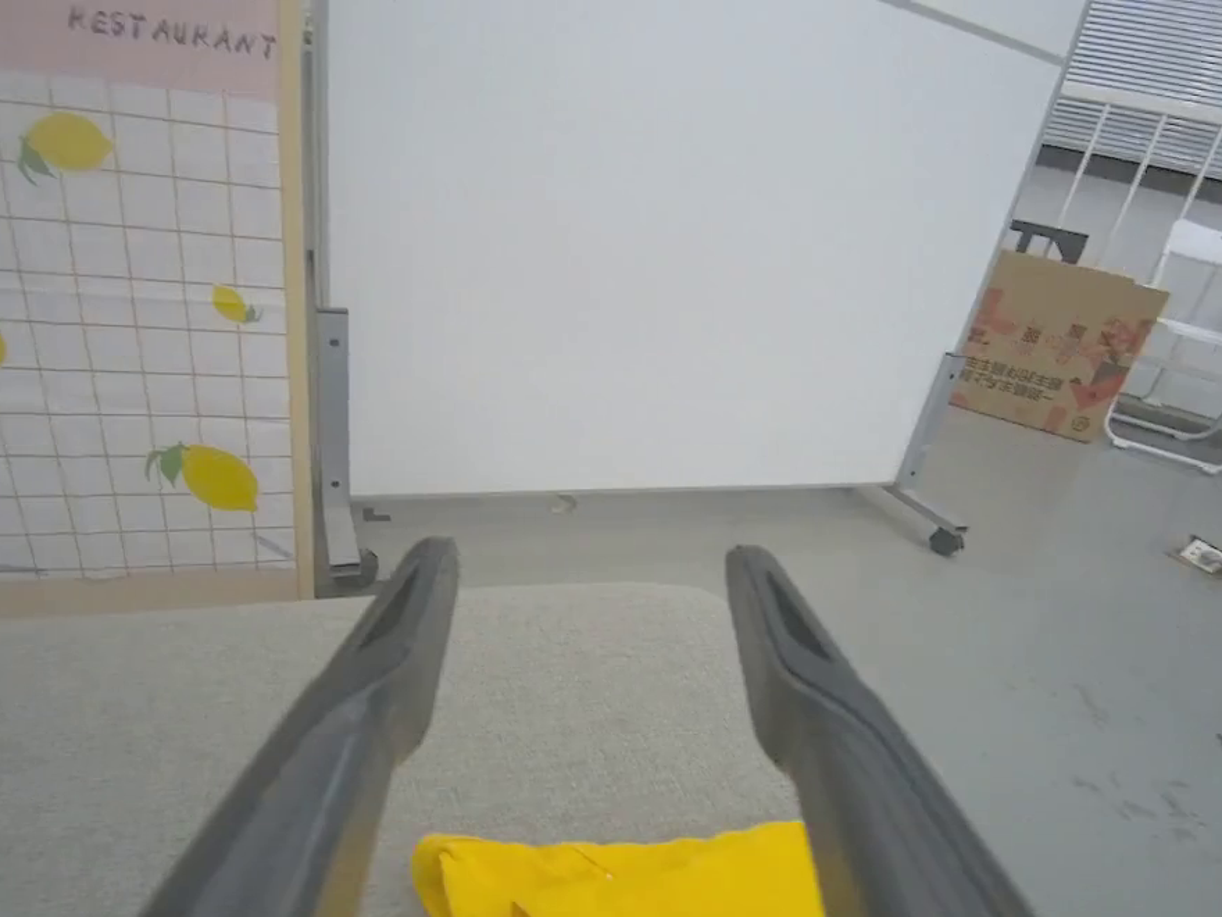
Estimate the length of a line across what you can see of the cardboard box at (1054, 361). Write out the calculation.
True size: about 47.3 cm
Opposite edges: (1035, 427), (1082, 266)
Size in pixels = sqrt((1082 - 1035)^2 + (427 - 266)^2) = 168 px
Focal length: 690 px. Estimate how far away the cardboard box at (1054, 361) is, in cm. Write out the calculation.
Depth = focal length * true size / size in pixels = 690 * 47.3 / 168 = 194.3 cm
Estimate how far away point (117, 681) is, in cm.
32.8
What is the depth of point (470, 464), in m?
1.116
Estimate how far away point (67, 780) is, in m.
0.272
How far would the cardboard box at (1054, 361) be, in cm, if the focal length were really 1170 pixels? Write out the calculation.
Depth = focal length * true size / size in pixels = 1170 * 47.3 / 168 = 329.4 cm
